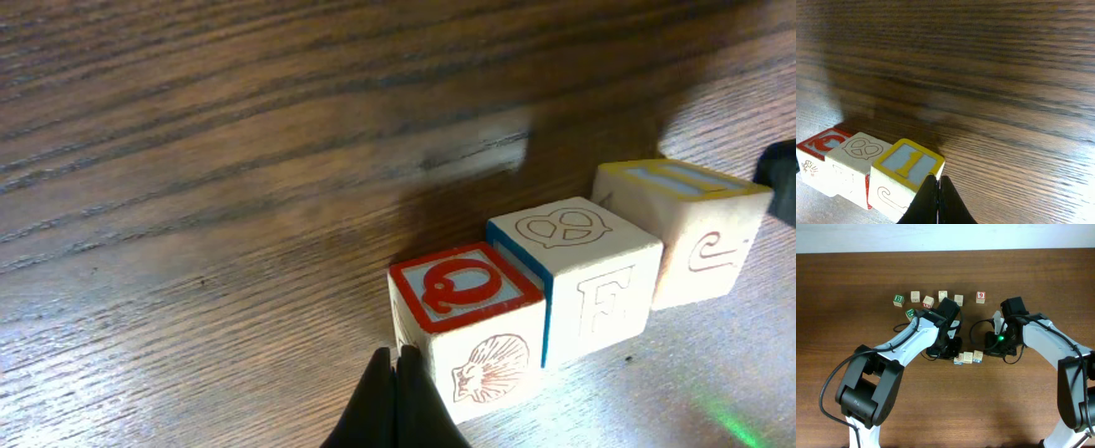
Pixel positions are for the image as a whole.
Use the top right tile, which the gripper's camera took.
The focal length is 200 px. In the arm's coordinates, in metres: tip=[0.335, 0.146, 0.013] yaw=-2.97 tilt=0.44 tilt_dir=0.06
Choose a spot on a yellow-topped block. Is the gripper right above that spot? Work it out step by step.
Yellow-topped block: pixel (906, 163)
Where the gripper would land: (954, 159)
Offset right in the picture ≈ -0.021 m
Offset up in the picture ≈ 0.003 m
Picture right, in the arm's axes = (cos(yaw), sin(yaw)) = (cos(-2.97), sin(-2.97)) = (-0.985, -0.171)
Picture up, in the arm's axes = (-sin(yaw), cos(yaw)) = (0.171, -0.985)
Move = offset right * picture right + offset up * picture up = -0.021 * (-0.985, -0.171) + 0.003 * (0.171, -0.985) = (0.021, 0.001) m
Goal = tip + move = (0.335, 0.146) + (0.021, 0.001) = (0.356, 0.147) m
Distance to move = sqrt(0.021^2 + 0.001^2) = 0.021 m
Lined up (within 0.02 m)? 0.021 >= 0.02, so no
